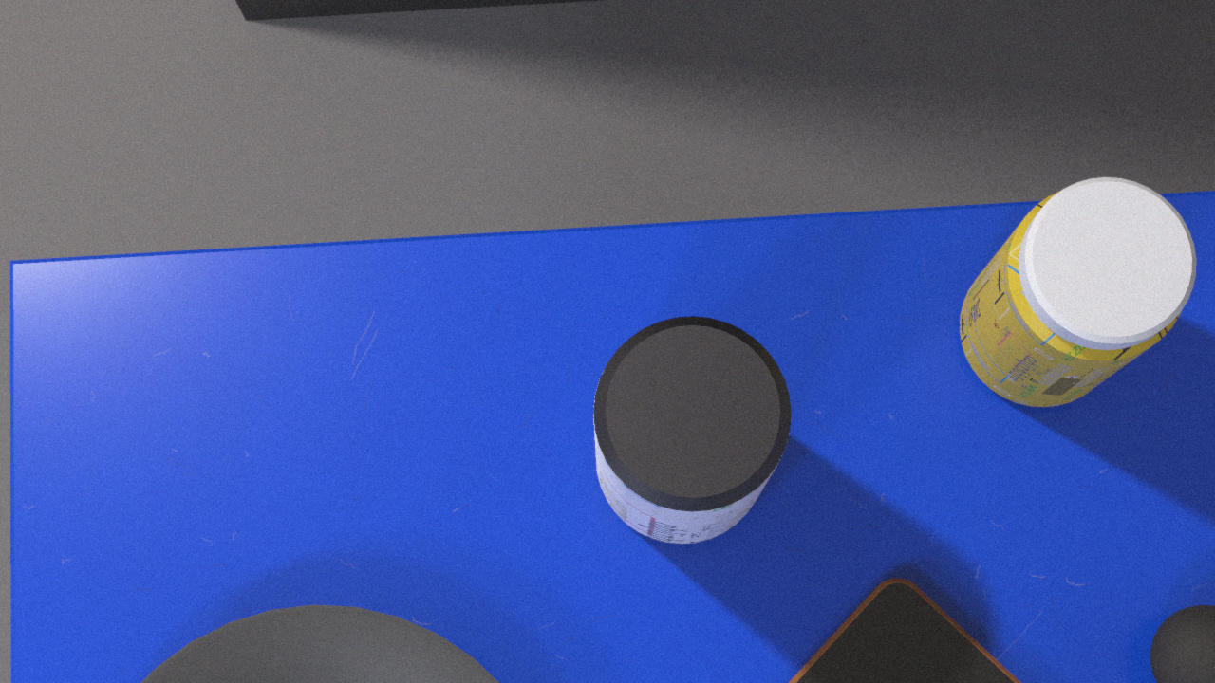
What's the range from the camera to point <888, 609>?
773 mm
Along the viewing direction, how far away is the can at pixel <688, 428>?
672 mm
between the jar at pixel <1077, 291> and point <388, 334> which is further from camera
Point <388, 334>
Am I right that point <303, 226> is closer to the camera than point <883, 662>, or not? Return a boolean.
False
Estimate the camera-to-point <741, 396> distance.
674 mm
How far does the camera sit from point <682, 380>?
675 mm
